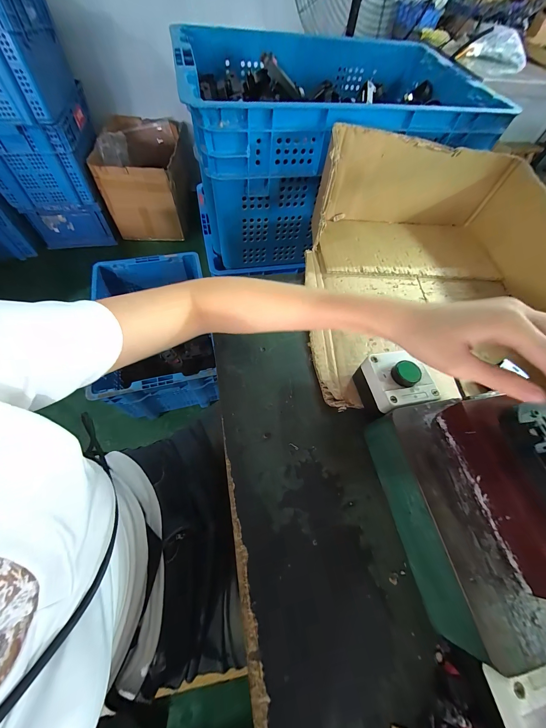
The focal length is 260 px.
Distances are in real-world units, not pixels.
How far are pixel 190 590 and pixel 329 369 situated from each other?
14.31 inches

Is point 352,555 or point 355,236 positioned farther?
point 355,236

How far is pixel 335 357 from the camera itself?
0.354 meters

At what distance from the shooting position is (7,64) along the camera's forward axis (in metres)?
0.809

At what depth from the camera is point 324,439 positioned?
11.95 inches

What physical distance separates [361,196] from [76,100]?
1489 mm

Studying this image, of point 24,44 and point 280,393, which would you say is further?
point 24,44

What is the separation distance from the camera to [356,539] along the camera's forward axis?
26.0cm

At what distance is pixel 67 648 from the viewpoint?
16.4 cm

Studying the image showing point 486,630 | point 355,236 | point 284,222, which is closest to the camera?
point 486,630

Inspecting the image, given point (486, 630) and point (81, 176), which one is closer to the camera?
point (486, 630)

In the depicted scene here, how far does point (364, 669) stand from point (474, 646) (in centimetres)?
9.0

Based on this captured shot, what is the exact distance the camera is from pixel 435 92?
22.05 inches

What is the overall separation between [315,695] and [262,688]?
1.69 inches

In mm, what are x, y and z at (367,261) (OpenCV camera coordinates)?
(162, -175, 438)

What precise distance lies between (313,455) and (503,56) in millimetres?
1715

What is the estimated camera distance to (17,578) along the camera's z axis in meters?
0.138

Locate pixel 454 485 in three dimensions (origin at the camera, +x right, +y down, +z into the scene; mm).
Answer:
(163, 109, 230)

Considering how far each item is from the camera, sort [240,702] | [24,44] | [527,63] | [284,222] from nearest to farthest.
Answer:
[284,222], [240,702], [24,44], [527,63]

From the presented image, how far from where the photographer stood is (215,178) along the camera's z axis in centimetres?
43.8

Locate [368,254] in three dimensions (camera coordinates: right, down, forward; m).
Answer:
(0.169, -0.194, 0.452)

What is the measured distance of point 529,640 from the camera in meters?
0.183

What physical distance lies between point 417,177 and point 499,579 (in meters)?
0.558
